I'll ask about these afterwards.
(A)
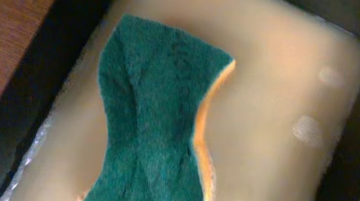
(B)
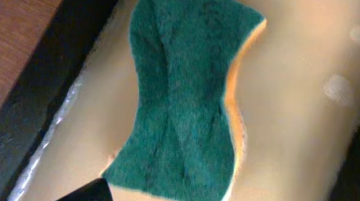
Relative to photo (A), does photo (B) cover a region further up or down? Down.
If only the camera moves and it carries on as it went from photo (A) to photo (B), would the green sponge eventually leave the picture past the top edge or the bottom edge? The top edge.
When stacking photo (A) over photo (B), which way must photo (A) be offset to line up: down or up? Up.
